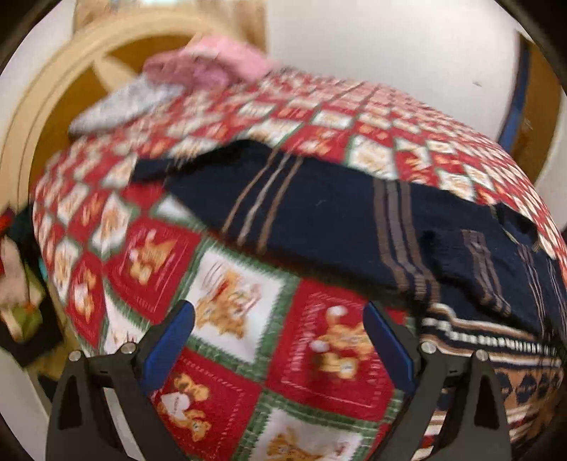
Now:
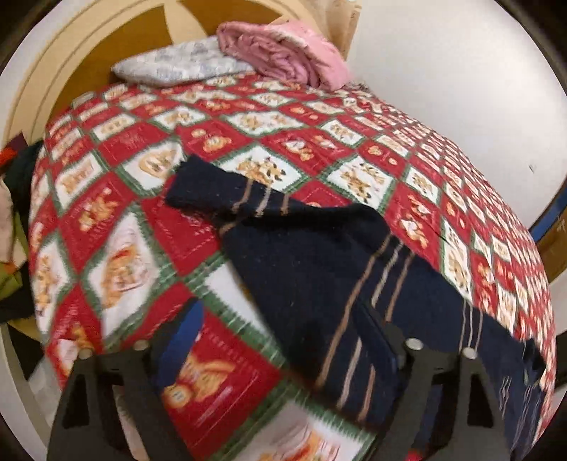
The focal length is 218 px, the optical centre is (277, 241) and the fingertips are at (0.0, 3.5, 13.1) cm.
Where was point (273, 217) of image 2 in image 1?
[187, 166]
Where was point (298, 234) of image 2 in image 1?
[207, 170]
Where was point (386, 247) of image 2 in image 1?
[274, 158]
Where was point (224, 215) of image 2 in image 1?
[163, 176]
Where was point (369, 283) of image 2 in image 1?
[260, 181]
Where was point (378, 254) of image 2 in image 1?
[268, 164]
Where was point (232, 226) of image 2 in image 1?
[167, 178]
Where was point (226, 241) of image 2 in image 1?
[168, 187]
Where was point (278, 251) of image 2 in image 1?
[195, 181]
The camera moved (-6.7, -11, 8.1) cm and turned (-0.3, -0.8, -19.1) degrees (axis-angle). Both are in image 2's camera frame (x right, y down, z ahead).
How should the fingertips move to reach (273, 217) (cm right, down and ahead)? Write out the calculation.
Same point in image 1: (187, 166)
Lens distortion: too large to triangulate
Estimated depth ≈ 16.9 cm
Right of the camera = (x - centre x) × depth / focal length = (273 - 277) × 16.9 / 218 = -0.3 cm
Down from the camera = (y - centre y) × depth / focal length = (217 - 241) × 16.9 / 218 = -1.9 cm
Offset = (right, down, depth) - fingertips = (-0.3, -1.9, 16.9) - (0.0, 3.5, 13.1) = (-0.3, -5.4, 3.8) cm
Between the fingers? no
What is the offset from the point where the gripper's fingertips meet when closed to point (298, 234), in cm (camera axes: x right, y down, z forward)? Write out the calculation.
Same point in image 1: (207, 170)
Lens distortion: too large to triangulate
Estimated depth ≈ 17.5 cm
Right of the camera = (x - centre x) × depth / focal length = (298 - 277) × 17.5 / 218 = 1.7 cm
Down from the camera = (y - centre y) × depth / focal length = (234 - 241) × 17.5 / 218 = -0.6 cm
Offset = (right, down, depth) - fingertips = (1.7, -0.6, 17.5) - (0.0, 3.5, 13.1) = (1.7, -4.1, 4.4) cm
Between the fingers? no
